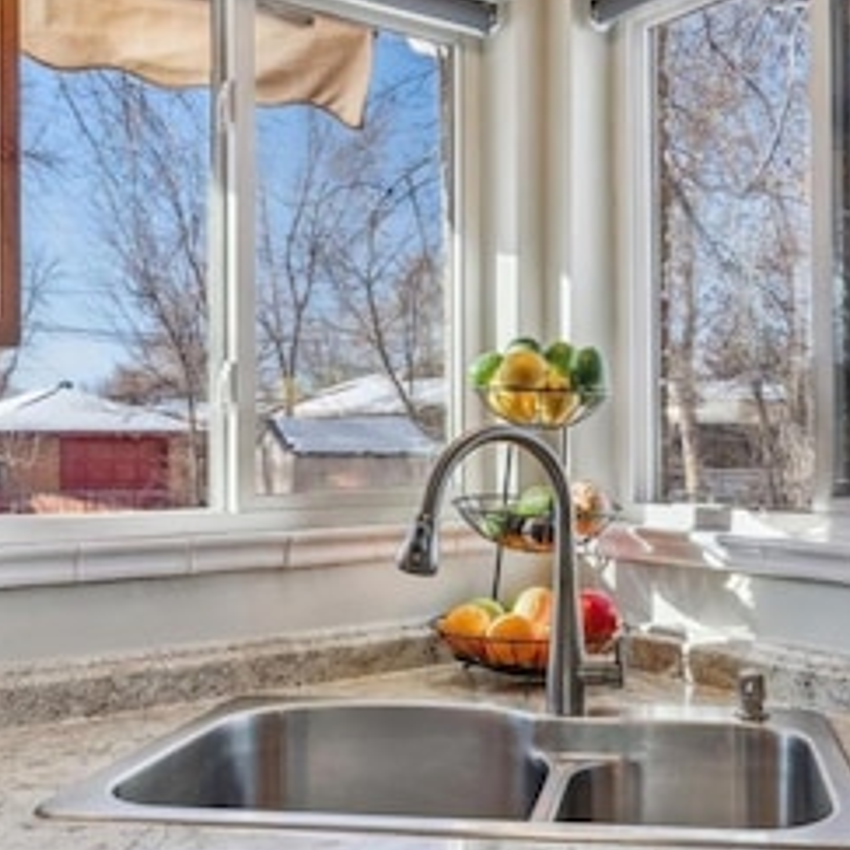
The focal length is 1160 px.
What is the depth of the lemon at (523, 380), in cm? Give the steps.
Edges: (522, 343), (521, 426)
Actual size ≈ 13.3 cm
Size in the image = √((522 − 521)² + (426 − 343)²) = 83 px
Depth = focal length × actual size ÷ size in the image = 1160 × 13.3 ÷ 83 = 185.9 cm
